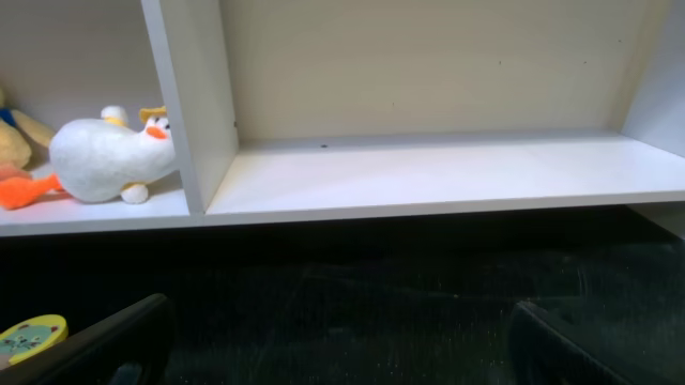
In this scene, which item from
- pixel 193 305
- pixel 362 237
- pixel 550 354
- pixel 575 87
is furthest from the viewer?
pixel 575 87

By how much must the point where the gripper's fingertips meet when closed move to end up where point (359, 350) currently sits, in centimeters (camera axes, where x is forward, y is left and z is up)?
(18.6, -1.5, -9.6)

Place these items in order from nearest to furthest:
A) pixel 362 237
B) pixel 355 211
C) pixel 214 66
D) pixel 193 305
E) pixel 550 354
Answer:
pixel 550 354 → pixel 355 211 → pixel 193 305 → pixel 214 66 → pixel 362 237

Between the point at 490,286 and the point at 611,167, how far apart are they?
20.3 centimetres

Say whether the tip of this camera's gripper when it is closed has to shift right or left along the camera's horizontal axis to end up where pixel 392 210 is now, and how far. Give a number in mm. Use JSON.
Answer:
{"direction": "right", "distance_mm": 46}

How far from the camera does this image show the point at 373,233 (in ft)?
1.438

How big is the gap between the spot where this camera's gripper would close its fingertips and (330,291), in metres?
0.257

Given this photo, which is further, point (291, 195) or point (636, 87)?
point (636, 87)

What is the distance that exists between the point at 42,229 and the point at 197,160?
149mm

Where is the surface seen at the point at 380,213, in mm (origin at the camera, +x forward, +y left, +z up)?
(317, -36, -16)

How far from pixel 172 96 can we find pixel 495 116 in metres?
0.415

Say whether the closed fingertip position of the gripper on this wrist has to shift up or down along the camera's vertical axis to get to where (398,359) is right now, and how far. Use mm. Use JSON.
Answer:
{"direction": "down", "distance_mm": 99}

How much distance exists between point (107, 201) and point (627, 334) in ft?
1.549

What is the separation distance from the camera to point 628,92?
1.605 feet

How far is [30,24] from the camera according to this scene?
1.272ft

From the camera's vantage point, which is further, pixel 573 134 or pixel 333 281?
pixel 573 134

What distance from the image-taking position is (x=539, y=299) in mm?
330

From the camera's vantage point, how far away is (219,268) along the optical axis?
1.258 ft

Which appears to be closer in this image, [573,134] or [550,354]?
[550,354]

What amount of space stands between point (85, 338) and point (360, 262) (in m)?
0.326

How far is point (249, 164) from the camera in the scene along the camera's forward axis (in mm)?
404

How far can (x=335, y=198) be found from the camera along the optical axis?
32.8 centimetres

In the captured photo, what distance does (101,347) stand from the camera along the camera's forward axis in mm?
70

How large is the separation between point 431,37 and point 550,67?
173mm

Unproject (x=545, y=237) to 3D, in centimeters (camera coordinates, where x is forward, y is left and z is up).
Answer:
(41.9, -24.6, -5.1)

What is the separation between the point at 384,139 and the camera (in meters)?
0.473

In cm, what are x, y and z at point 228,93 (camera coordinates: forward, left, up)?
(41.3, 13.2, 12.1)
